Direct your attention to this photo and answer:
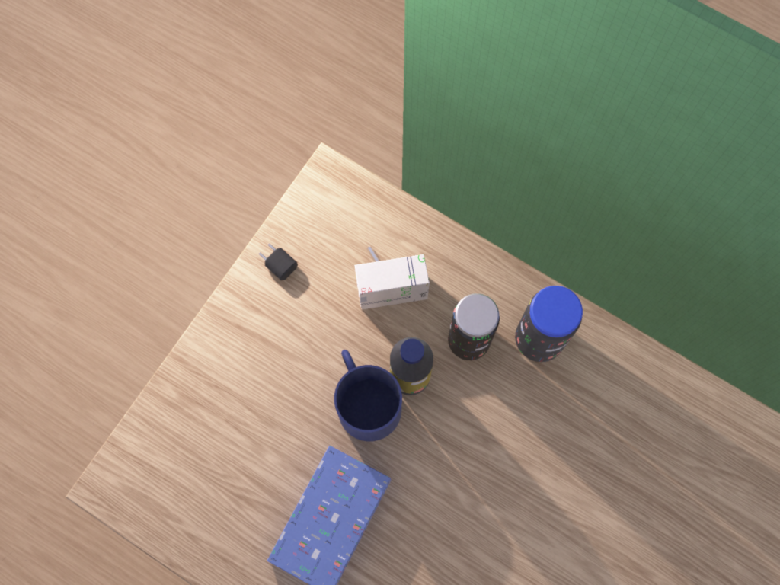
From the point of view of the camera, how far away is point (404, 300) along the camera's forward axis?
4.438 feet

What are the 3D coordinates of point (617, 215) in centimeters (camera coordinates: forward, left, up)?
(166.8, -40.1, 13.6)

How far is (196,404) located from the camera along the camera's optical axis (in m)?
1.33

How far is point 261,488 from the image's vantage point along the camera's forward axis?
129.2cm

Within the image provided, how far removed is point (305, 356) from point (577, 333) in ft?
1.27

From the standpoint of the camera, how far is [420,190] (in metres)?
2.12

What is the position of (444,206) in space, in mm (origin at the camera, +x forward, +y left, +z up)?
(2117, -122, 192)

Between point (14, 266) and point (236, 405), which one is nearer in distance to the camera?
point (236, 405)

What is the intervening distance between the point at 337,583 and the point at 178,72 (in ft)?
5.38

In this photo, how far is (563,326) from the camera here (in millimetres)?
1197

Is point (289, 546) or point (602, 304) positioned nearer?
point (289, 546)

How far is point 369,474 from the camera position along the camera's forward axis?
125.8 centimetres

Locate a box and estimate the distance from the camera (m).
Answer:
(392,282), 1.290 m

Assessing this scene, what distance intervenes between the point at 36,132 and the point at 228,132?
497 millimetres

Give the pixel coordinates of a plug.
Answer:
(279, 263)

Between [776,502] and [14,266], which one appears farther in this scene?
[14,266]

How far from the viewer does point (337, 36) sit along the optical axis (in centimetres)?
251.1

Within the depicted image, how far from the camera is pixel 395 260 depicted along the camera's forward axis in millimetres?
1299

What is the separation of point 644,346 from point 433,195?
2.783ft
